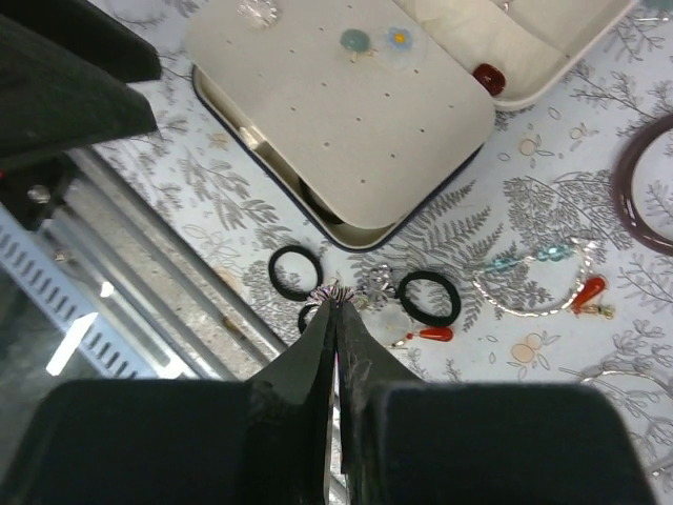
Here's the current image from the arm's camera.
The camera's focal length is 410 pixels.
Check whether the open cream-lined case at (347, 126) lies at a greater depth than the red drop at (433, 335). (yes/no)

no

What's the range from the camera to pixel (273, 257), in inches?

approximately 11.1 inches

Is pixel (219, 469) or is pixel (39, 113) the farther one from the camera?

pixel (39, 113)

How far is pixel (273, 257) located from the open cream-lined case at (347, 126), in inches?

approximately 4.5 inches

